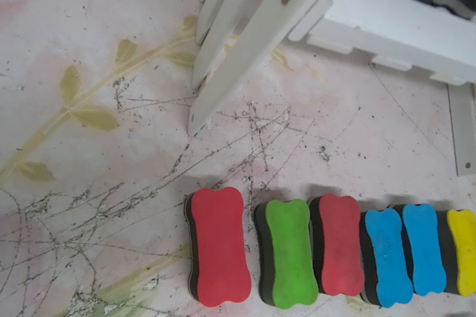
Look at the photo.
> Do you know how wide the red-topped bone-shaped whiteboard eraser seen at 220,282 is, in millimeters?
36 millimeters wide.
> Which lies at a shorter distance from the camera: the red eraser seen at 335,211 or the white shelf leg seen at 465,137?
I'd say the red eraser.
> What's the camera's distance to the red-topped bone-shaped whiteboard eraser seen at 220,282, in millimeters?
Maybe 203 millimeters.
